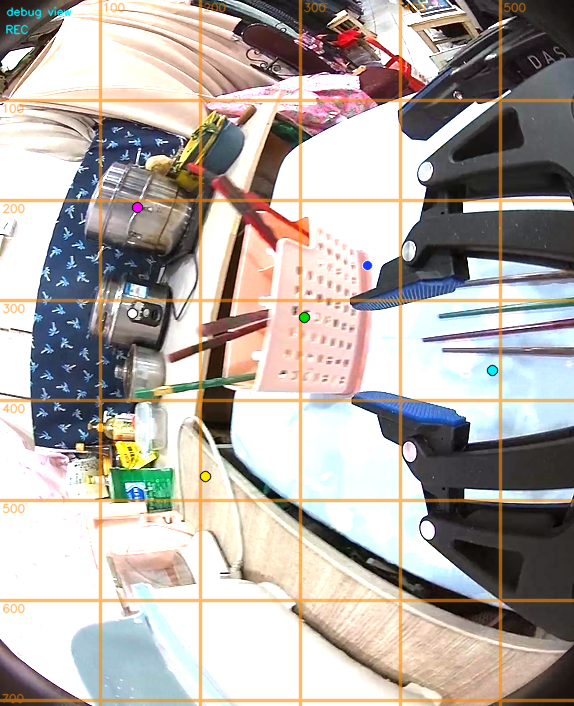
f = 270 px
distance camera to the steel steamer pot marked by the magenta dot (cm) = 60.1
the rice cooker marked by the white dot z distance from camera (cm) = 73.1
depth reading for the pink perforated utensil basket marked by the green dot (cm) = 24.4
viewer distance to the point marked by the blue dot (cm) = 31.7
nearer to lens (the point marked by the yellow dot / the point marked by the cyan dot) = point marked by the cyan dot
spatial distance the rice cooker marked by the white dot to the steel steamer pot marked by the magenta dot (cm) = 32.0
